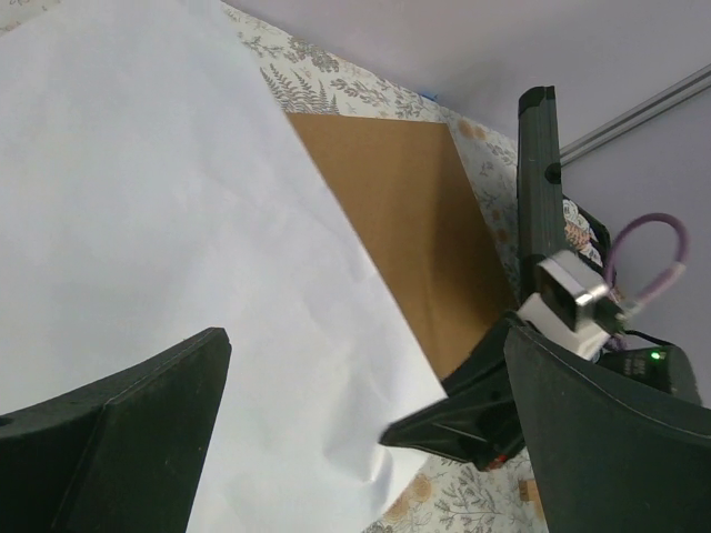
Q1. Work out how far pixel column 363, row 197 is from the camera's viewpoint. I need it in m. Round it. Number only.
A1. 0.63

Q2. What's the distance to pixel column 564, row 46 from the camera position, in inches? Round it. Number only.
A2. 28

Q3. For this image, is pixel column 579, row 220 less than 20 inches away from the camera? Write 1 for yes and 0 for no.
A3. 0

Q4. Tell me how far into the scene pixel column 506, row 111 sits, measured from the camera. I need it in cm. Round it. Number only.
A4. 86

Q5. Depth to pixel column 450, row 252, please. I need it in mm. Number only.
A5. 696

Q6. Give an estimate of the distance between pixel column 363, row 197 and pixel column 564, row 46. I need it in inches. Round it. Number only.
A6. 16

